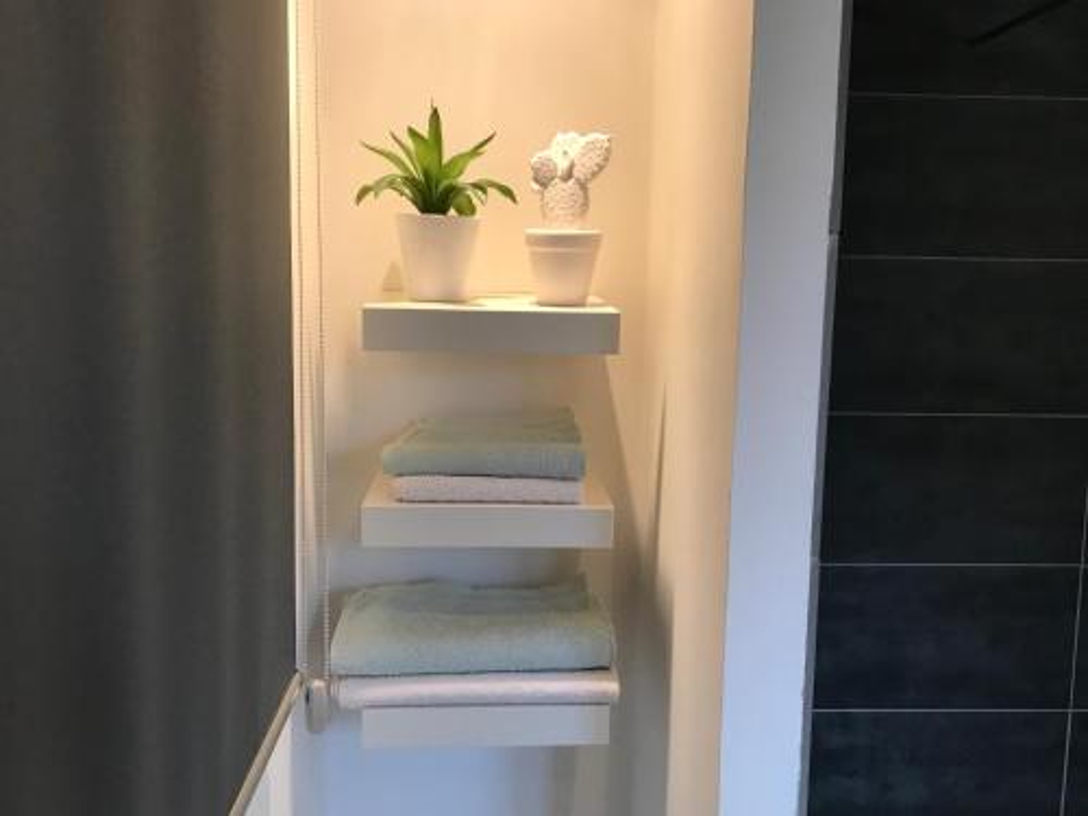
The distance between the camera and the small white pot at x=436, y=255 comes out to 6.9 feet.
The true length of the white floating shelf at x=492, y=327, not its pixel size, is 1.0 feet.
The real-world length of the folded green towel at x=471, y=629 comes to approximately 1.1 feet.
